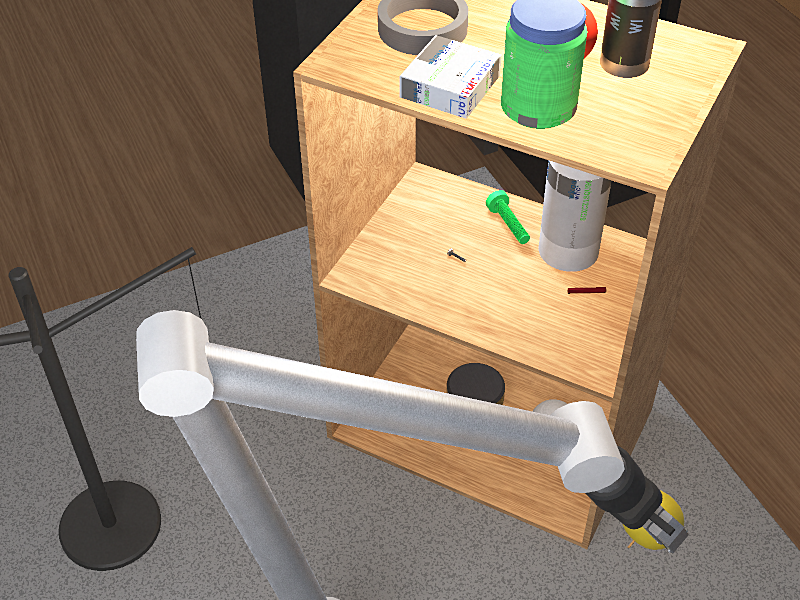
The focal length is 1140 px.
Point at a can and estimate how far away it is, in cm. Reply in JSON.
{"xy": [477, 383], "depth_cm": 165.0}
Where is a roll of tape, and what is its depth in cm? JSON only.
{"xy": [420, 37], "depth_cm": 117.0}
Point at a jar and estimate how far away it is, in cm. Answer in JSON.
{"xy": [543, 62], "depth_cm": 104.0}
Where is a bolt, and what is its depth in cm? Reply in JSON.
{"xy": [507, 215], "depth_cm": 145.0}
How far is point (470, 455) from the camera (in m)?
1.61
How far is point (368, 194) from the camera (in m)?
1.44
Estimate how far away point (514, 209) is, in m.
1.49
